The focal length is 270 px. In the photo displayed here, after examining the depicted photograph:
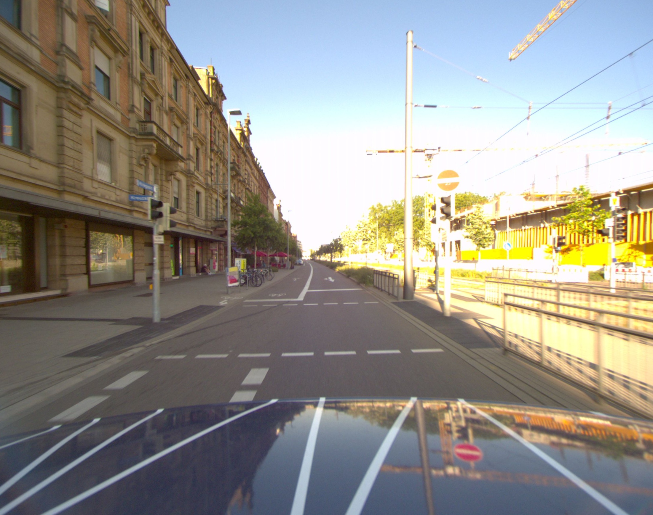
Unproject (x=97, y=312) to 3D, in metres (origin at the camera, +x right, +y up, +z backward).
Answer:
(-7.18, -1.73, -8.28)

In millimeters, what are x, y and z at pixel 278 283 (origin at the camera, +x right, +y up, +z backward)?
(-3511, -1907, -19467)

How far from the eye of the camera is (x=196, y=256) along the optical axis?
23.3 m

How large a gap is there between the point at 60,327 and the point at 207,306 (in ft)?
13.3

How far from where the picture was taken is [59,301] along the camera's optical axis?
995 centimetres

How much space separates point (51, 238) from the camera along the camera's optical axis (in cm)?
1021

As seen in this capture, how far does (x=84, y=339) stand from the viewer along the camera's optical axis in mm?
5722

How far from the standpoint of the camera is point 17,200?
714 centimetres

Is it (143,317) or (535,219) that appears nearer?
(143,317)

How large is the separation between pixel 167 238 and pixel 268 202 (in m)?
48.7

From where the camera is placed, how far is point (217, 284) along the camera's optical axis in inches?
677

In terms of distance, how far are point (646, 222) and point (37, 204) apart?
39894mm

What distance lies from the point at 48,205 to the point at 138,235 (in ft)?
24.0

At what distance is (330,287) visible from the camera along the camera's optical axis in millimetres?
13954

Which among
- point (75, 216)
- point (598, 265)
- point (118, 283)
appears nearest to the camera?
point (75, 216)

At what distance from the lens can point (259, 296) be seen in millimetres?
12717

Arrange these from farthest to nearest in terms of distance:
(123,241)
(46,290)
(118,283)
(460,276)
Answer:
(460,276) > (123,241) > (118,283) > (46,290)

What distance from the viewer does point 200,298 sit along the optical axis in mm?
11613

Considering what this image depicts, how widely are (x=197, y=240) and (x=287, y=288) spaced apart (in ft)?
38.5

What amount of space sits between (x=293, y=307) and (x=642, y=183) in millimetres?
31373

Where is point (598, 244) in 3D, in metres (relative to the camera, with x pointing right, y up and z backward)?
(24.19, 1.18, -24.48)

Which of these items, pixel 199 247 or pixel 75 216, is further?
pixel 199 247

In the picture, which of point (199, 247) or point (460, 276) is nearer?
point (460, 276)
